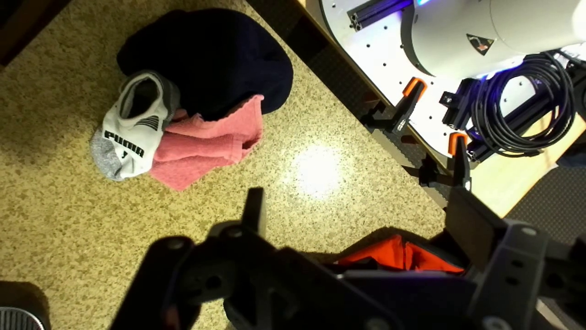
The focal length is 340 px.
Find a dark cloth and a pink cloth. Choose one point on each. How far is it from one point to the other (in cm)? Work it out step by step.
Dark cloth: at (212, 51), depth ~ 41.2 cm
Pink cloth: at (202, 145), depth ~ 45.4 cm
Offset across the image ~ 11.6 cm
Depth offset = 45.4 - 41.2 = 4.2 cm
Distance = sqrt(offset across the image**2 + depth offset**2) = sqrt(11.6**2 + 4.2**2) = 12.3 cm
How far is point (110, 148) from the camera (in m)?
0.466
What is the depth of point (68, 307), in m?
0.496
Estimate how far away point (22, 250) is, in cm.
47.3
